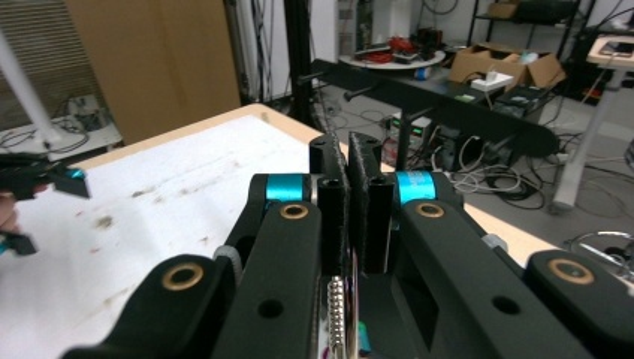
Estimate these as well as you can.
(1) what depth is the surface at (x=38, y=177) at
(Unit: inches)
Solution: 12.9 in
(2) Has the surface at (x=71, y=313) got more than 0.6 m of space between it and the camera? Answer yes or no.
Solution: No
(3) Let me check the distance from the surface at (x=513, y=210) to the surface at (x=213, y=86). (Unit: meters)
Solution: 1.715 m
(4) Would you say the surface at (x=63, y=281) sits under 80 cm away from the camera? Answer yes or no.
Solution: Yes
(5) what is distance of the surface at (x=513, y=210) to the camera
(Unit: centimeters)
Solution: 140.0 cm
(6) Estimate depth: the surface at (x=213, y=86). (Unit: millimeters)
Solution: 1941 mm
